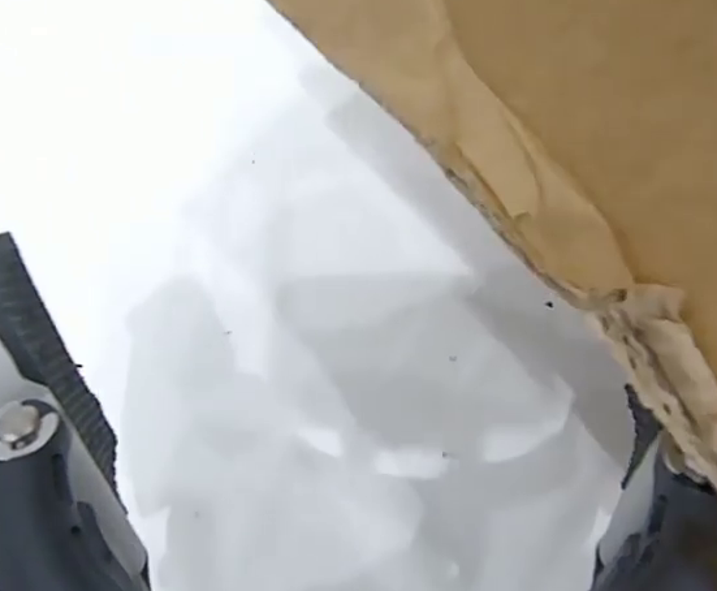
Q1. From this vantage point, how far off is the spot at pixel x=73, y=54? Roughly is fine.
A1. 7 inches

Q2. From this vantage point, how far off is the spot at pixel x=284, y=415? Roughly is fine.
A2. 6 inches

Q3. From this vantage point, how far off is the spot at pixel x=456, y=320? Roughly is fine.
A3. 6 inches

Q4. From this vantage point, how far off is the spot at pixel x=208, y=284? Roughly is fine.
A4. 7 inches

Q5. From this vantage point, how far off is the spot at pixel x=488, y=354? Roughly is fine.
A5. 6 inches

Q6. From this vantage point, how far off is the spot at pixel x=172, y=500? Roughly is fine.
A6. 6 inches

